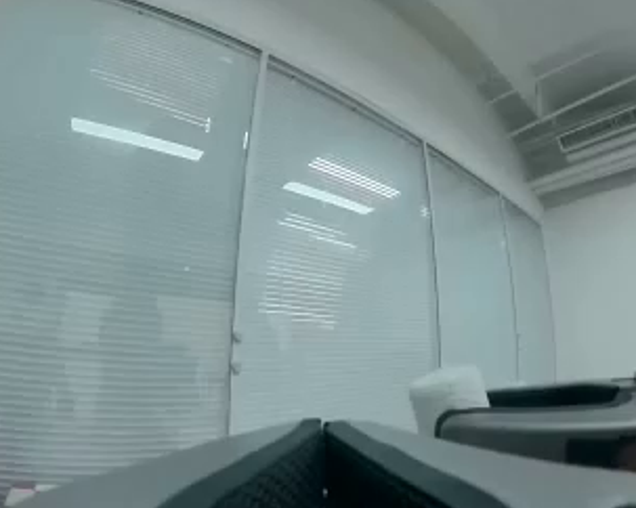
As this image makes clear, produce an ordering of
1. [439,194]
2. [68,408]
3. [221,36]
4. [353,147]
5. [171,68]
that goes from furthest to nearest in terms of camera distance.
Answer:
[439,194] > [353,147] > [221,36] > [171,68] > [68,408]

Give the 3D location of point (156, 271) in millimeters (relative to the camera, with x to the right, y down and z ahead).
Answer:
(-471, 49, 866)

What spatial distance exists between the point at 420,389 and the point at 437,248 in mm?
1656

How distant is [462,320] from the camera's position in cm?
168.8

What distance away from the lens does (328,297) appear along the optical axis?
118.8 cm

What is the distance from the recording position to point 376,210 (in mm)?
1463

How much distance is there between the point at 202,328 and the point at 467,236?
66.82 inches

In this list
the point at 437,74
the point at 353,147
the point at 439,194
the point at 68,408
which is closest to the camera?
the point at 68,408

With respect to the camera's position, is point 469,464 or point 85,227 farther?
point 85,227

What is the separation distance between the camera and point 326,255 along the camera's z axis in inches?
48.34

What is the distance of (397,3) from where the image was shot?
2.10m

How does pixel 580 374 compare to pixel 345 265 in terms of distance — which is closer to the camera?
pixel 345 265

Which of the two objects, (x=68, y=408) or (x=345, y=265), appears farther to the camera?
(x=345, y=265)

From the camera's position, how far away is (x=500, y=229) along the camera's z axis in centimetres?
229.0

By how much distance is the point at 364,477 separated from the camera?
0.08 meters

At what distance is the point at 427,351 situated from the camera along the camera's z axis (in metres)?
1.45

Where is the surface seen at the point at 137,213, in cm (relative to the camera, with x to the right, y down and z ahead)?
(-53.4, -12.5, 86.8)

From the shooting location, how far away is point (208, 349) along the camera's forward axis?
2.958 feet

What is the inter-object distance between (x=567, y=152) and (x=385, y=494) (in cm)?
367.9

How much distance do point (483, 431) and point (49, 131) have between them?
115.9cm

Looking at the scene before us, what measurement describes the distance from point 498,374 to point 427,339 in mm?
840

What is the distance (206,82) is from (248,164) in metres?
0.37

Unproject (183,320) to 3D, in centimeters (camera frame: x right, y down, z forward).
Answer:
(-39.6, 19.2, 87.9)
